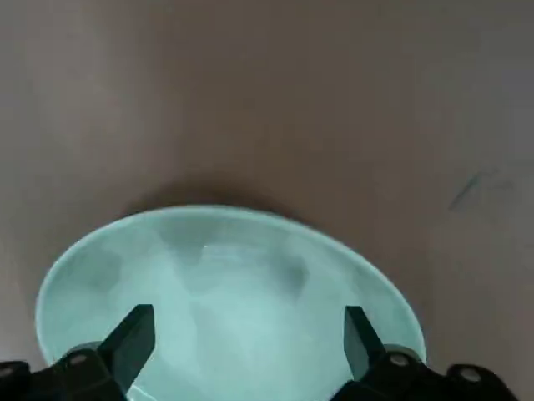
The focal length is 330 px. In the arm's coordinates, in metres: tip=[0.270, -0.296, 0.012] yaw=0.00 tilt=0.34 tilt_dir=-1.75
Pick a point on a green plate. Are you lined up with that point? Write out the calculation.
Green plate: pixel (243, 285)
Where the gripper would land: (255, 285)
Error right in the picture ≈ -0.007 m
Error up in the picture ≈ 0.000 m
Picture right, in the arm's axes = (cos(yaw), sin(yaw)) = (cos(0.00), sin(0.00)) = (1.000, 0.000)
Picture up, in the arm's axes = (-sin(yaw), cos(yaw)) = (0.000, 1.000)
Move = error right * picture right + error up * picture up = -0.007 * (1.000, 0.000) + 0.000 * (0.000, 1.000) = (-0.007, 0.000) m
New position = tip + move = (0.270, -0.296) + (-0.007, 0.000) = (0.263, -0.296) m
Distance to move = sqrt((-0.007)^2 + 0.000^2) = 0.007 m
Lined up (within 0.02 m)? 0.007 < 0.02, so yes
